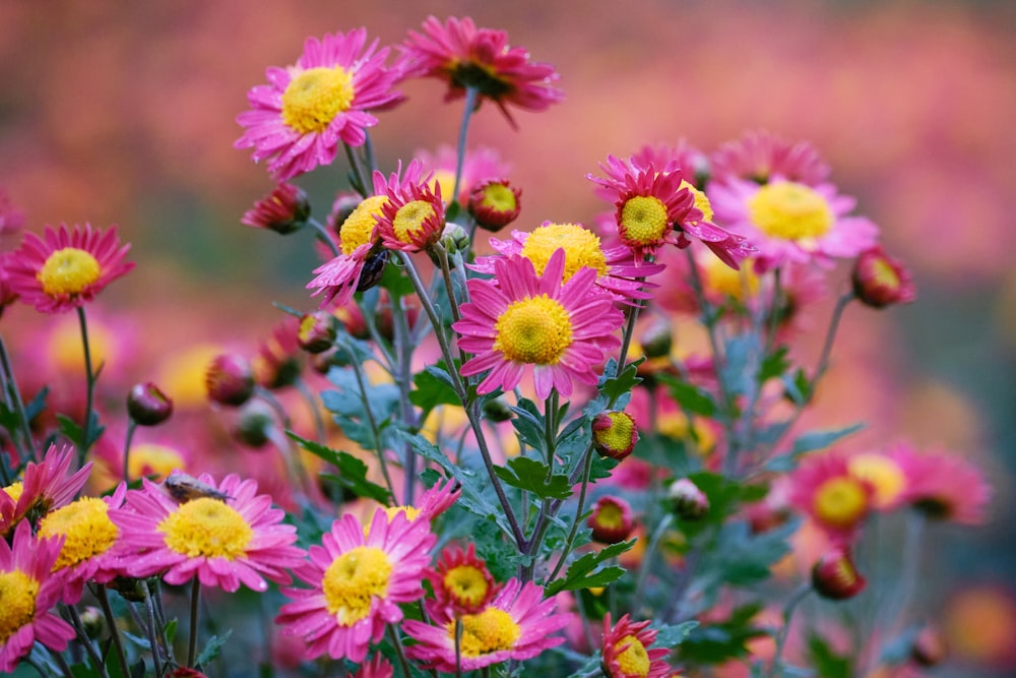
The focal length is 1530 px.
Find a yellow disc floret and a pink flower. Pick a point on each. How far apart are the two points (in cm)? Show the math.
Yellow disc floret: at (206, 530), depth ≈ 37.3 cm
Pink flower: at (207, 537), depth ≈ 37.3 cm
Gap in the image plane ≈ 0.2 cm
Depth gap = 37.3 − 37.3 = 0.0 cm
Total distance = √(gap in the image plane² + depth gap²) = √(0.2² + 0.0²) = 0.2 cm
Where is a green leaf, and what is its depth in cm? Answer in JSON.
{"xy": [534, 478], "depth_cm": 38.1}
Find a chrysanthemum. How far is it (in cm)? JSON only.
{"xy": [576, 258], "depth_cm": 38.7}
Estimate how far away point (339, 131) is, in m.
0.446
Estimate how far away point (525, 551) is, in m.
0.399
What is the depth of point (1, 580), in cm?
36.5
